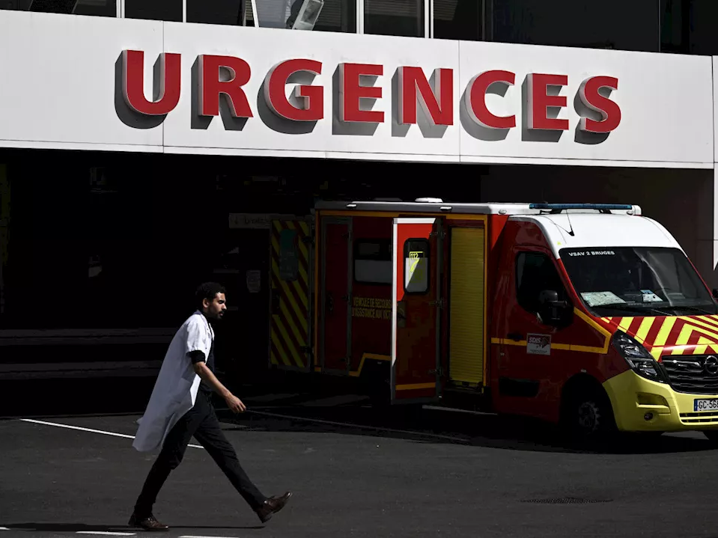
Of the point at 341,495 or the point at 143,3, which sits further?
the point at 143,3

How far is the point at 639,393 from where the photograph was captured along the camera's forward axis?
1521 cm

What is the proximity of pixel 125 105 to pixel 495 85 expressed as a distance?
16.1 feet

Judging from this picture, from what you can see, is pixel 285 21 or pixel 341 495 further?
pixel 285 21

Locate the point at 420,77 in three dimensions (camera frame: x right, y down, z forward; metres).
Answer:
(0.77, -2.39, 19.71)

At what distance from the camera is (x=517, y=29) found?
28.7 m

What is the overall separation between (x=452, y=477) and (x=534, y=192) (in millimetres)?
10729

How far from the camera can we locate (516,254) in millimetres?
16844

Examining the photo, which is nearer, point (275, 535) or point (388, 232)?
point (275, 535)

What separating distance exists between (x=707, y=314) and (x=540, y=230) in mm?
1917

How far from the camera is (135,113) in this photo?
59.7ft

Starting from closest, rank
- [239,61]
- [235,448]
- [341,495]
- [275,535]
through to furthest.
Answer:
1. [275,535]
2. [341,495]
3. [235,448]
4. [239,61]

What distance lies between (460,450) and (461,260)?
2.61m

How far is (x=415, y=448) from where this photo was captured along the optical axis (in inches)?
624

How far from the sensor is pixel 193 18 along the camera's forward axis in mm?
20060

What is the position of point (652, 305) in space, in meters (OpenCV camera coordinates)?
(3.01, 0.38, 16.25)

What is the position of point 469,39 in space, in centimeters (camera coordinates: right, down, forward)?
(160, -334, 2297)

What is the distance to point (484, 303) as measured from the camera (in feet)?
56.3

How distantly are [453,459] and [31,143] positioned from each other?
6.22m

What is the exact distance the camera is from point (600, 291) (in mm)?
16289

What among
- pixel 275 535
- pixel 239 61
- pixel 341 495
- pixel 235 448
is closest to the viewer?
pixel 275 535

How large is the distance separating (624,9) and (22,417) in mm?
15622

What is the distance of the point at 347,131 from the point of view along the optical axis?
19406 mm
